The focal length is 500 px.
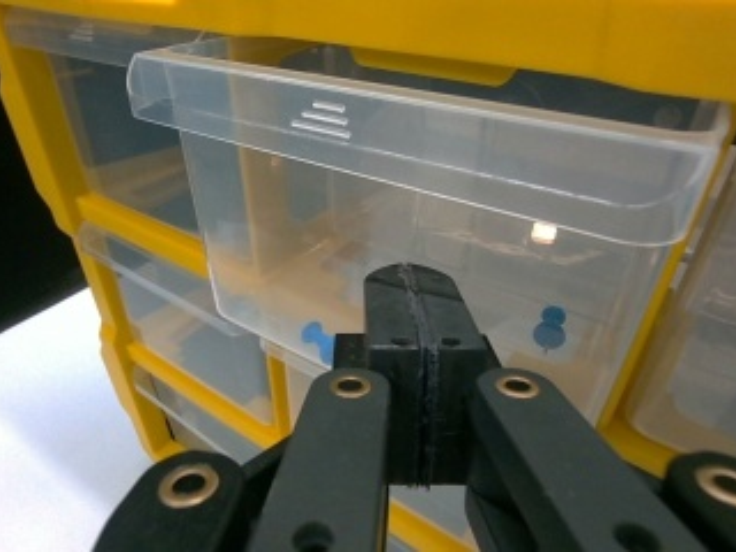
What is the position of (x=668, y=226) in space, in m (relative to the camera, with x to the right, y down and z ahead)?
(0.047, -0.008, 0.078)

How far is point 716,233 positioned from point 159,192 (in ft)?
0.636

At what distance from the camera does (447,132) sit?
75 mm

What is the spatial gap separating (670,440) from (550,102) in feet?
0.280

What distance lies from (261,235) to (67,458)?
1.023 ft

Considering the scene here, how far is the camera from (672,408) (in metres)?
0.117

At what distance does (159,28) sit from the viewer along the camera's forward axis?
14.3cm

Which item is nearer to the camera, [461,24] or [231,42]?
[461,24]

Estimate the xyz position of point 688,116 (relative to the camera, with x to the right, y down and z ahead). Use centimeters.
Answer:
(5.4, -2.7, 8.5)

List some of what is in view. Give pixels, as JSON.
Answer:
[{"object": "clear plastic drawer", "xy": [417, 182]}]

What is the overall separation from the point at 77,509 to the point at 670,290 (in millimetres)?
377

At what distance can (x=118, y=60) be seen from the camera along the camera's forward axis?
0.515 ft

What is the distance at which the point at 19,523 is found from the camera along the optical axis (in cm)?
32.3

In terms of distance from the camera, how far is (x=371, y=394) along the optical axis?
0.235ft

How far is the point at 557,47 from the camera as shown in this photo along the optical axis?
8.8 cm

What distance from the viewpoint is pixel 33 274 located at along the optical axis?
1.395 m

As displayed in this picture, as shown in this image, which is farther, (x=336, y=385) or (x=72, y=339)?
(x=72, y=339)

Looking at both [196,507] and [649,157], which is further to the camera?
[649,157]
